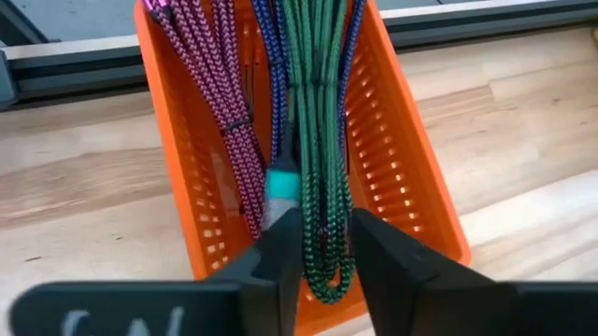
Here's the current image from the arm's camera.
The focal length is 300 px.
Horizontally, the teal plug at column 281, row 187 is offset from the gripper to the left.
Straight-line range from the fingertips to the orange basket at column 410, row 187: 7 centimeters.
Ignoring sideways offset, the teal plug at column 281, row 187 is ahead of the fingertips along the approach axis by 1 centimeter.
